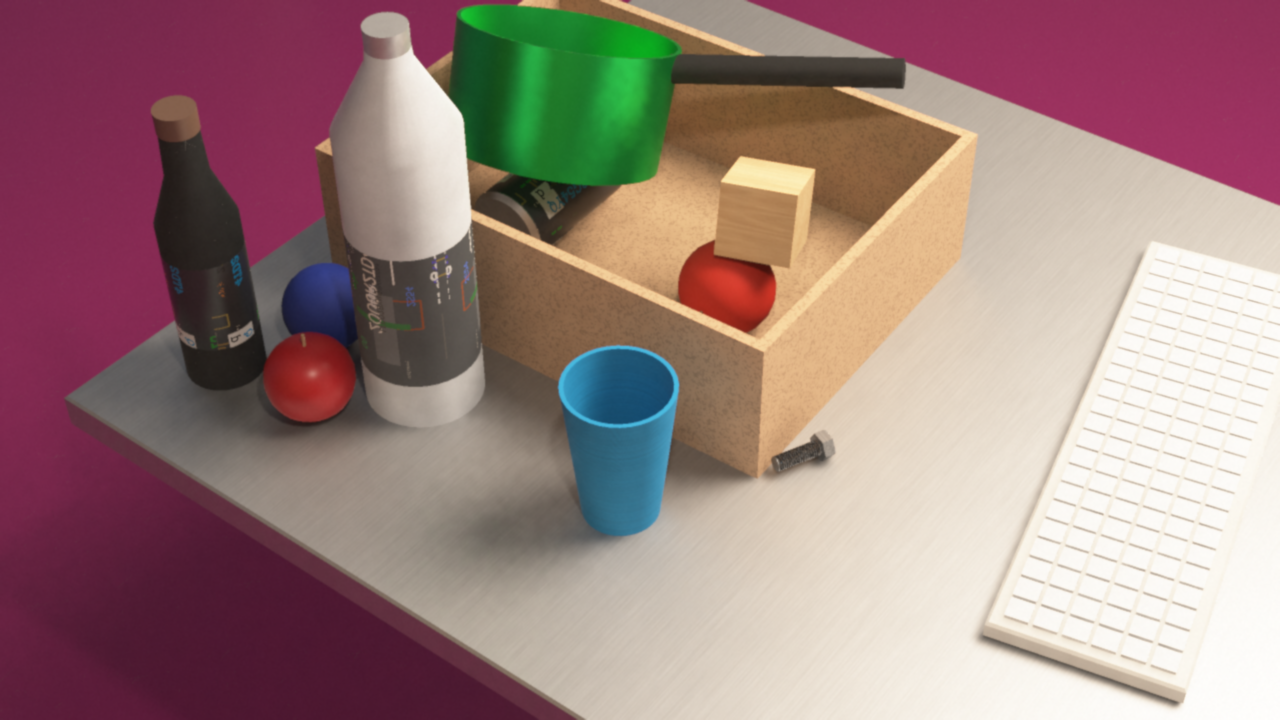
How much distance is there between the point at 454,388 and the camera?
4.401ft

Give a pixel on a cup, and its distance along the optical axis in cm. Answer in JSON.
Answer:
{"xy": [619, 452], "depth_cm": 120.8}

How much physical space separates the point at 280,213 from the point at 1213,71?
1.384 m

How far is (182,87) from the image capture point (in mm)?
2771

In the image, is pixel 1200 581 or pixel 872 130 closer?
pixel 1200 581

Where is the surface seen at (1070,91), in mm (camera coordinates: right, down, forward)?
(633, -395, 2750)

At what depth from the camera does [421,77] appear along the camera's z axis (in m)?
1.199

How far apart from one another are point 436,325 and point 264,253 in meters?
1.243

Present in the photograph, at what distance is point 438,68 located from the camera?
148.6 centimetres

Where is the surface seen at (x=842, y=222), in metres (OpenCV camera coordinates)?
(0.165, -0.112, 1.526)

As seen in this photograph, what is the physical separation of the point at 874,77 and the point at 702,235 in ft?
0.761

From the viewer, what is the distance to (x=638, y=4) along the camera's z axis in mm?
1781

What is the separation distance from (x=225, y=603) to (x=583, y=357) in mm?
933

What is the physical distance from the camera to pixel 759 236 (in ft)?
4.434

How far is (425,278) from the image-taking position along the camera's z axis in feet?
4.148

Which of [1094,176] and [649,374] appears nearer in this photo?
[649,374]

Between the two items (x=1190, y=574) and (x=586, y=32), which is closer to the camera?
(x=1190, y=574)

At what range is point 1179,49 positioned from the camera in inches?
111.47

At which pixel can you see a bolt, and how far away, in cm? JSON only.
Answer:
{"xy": [806, 451], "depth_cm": 131.5}
